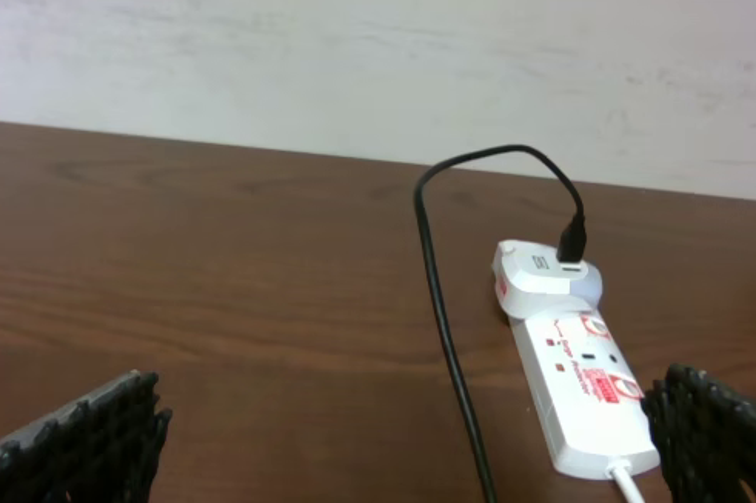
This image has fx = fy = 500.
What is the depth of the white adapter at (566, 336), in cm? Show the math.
Real size: about 15.8 cm
Opposite edges: (536, 245), (614, 479)
Size in pixels = sqrt((614 - 536)^2 + (479 - 245)^2) = 247 px
Depth = focal length * real size / size in pixels = 500 * 15.8 / 247 = 32.0 cm
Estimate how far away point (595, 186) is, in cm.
63.2
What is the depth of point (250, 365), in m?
0.317
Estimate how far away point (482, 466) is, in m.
0.272
